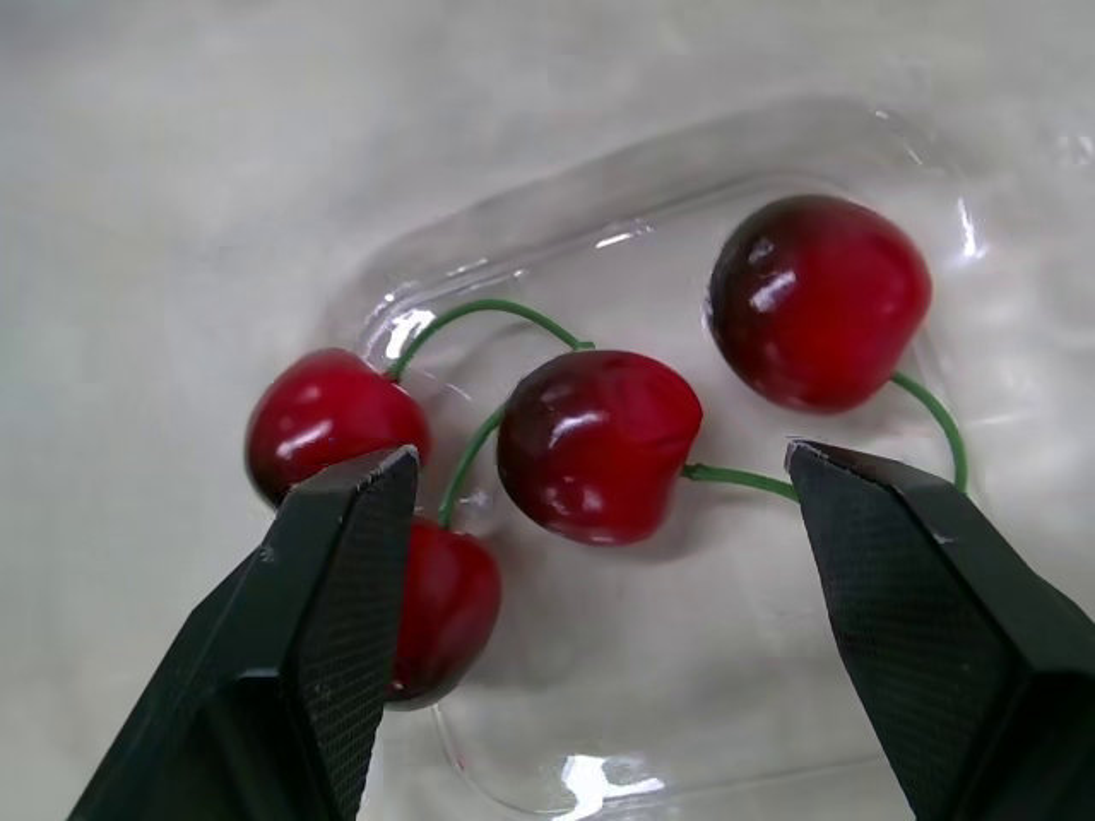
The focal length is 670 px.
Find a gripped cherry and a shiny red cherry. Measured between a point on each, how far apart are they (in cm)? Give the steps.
Gripped cherry: at (329, 411), depth ~ 11.0 cm
Shiny red cherry: at (818, 295), depth ~ 9.7 cm
Difference in the image plane ~ 7.7 cm
Depth difference = 11.0 - 9.7 = 1.3 cm
Straight-line distance = sqrt(difference in the image plane**2 + depth difference**2) = sqrt(7.7**2 + 1.3**2) = 7.8 cm
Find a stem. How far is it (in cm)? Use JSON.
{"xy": [926, 397], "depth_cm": 11.4}
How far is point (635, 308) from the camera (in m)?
0.13
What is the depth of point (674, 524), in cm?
12.0
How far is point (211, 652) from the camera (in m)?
0.06
